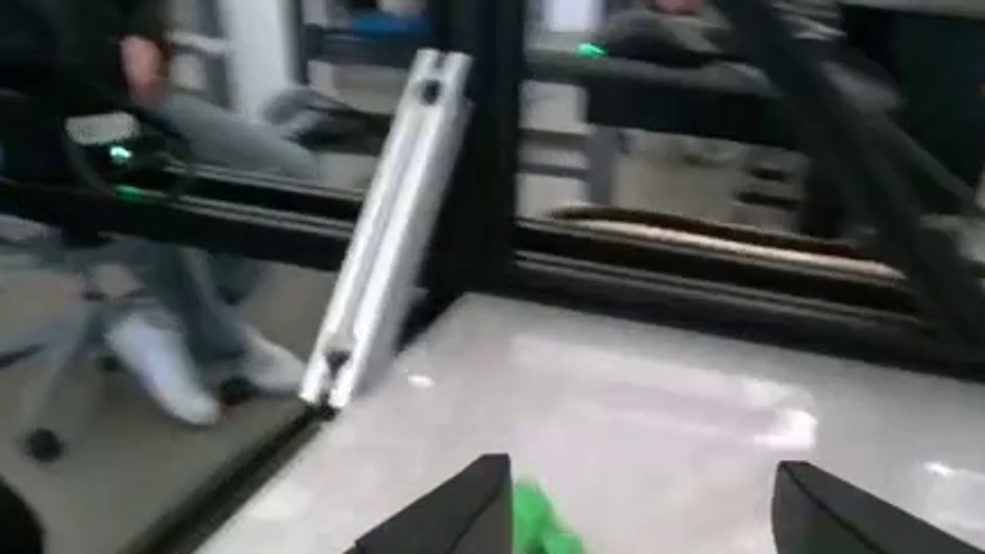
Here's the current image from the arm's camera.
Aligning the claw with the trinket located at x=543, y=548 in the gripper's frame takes 1.9 centimeters left and 6.3 centimeters down.
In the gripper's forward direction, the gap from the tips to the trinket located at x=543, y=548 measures 7.6 centimeters.
